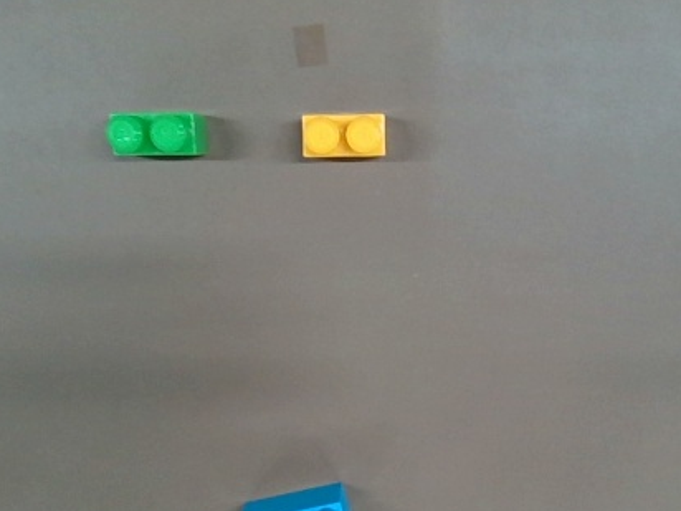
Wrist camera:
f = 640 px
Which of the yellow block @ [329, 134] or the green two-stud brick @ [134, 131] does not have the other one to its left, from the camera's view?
the green two-stud brick
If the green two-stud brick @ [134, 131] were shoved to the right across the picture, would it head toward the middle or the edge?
the middle
